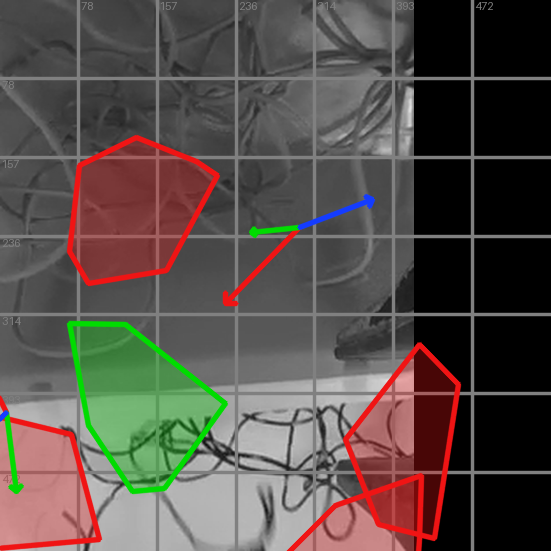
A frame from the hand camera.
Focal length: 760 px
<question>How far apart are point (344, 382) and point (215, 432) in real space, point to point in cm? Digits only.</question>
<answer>12.3</answer>
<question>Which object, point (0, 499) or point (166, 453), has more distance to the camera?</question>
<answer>point (166, 453)</answer>
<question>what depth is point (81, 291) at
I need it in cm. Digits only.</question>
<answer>23.6</answer>
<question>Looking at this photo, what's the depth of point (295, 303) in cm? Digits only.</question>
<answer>22.6</answer>
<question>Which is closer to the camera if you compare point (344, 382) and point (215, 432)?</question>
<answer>point (344, 382)</answer>
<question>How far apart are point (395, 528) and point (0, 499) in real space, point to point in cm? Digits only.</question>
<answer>17.5</answer>
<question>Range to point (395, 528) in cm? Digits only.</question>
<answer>10.4</answer>
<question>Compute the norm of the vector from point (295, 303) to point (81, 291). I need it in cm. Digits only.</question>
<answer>6.5</answer>
